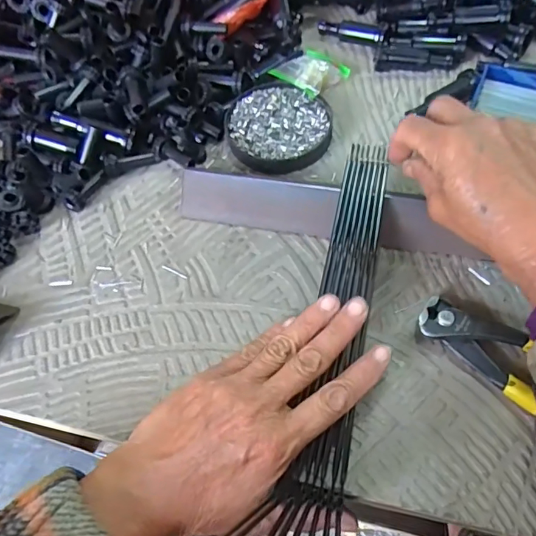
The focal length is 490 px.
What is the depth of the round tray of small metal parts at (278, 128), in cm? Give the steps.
Edges: (224, 128), (332, 128)
Physical size ~ 8.7 cm
Size in the image = 332 - 224 = 108 px
Distance = focal length * physical size / size in the image = 490 * 8.7 / 108 = 39.5 cm
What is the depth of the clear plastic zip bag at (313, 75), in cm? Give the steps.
Edges: (267, 72), (350, 69)
Physical size ~ 7.1 cm
Size in the image = sqrt((350 - 267)**2 + (72 - 69)**2) = 83 px
Distance = focal length * physical size / size in the image = 490 * 7.1 / 83 = 41.9 cm
